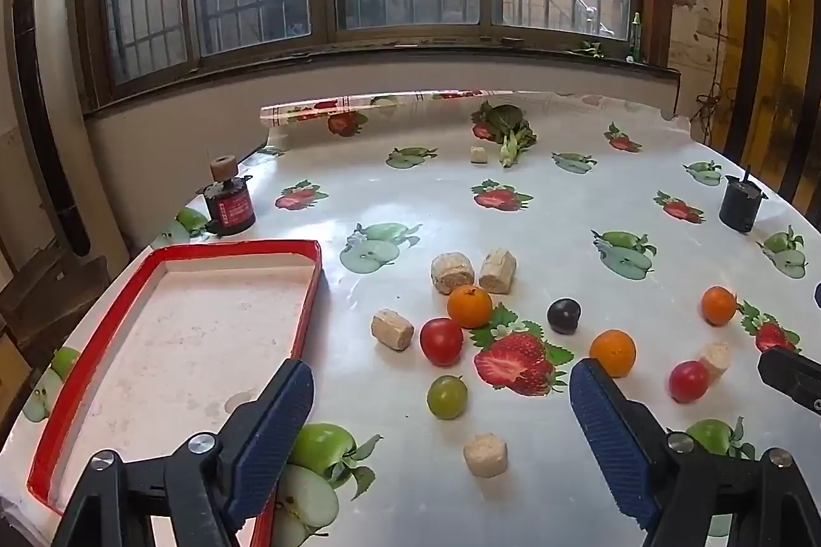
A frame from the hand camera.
- Would a person carrying the dark red jar over to the green fruit at (x=447, y=397) have to move it toward the right or the left side of the photo?
= right
- In the displayed image, does the dark red jar lie down or up relative to the dark plum?
= up
- Compared with 2 inches, is the green fruit at (x=447, y=397) narrower?
= Yes.
- To get the dark red jar over to the green fruit at (x=447, y=397), would it have to move closer to the camera or farther from the camera?
= closer
- If the dark red jar stays put, which way does the dark plum go to reach it, right or left?
= left
- Taking the dark plum as the fixed target, in which direction, right or left, must the red-rimmed tray at (x=240, y=248) travel within the frame?
= right
- i need to know: does the green fruit at (x=447, y=397) go farther from the camera or closer to the camera when it's moved to the red-rimmed tray at (x=240, y=248)?
= farther
